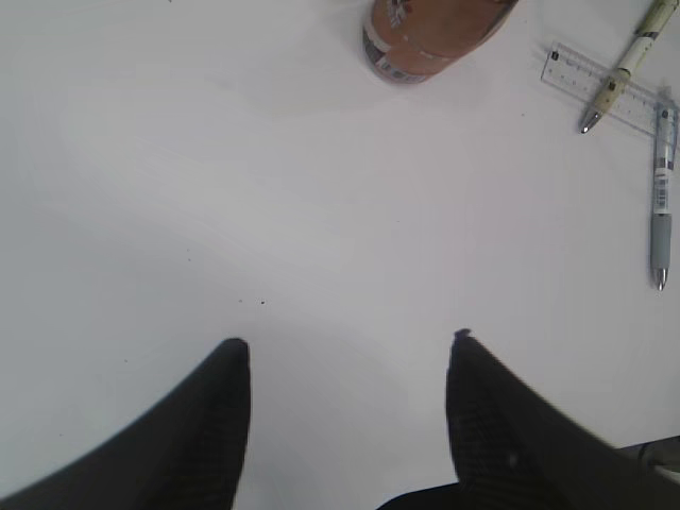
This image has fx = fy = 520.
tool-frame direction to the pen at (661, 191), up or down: Down.
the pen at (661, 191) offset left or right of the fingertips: Right: 22.6 cm.
